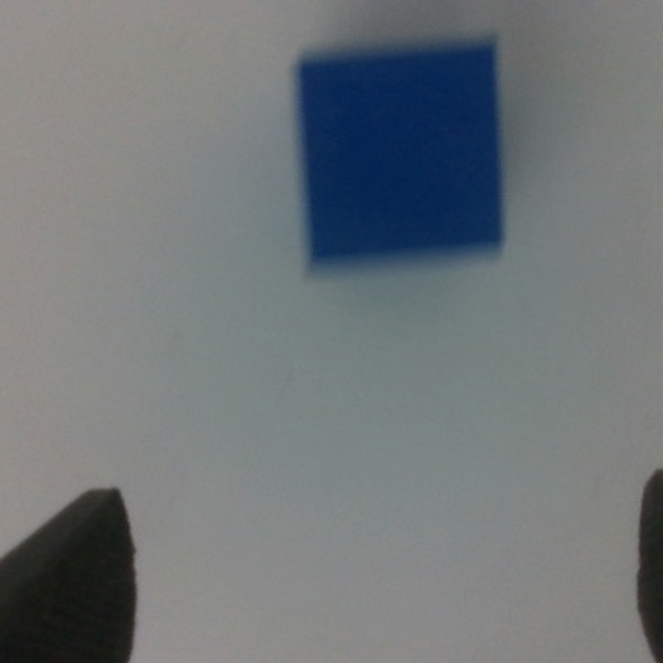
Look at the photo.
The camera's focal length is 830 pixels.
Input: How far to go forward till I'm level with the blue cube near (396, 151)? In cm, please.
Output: 10.0 centimeters.
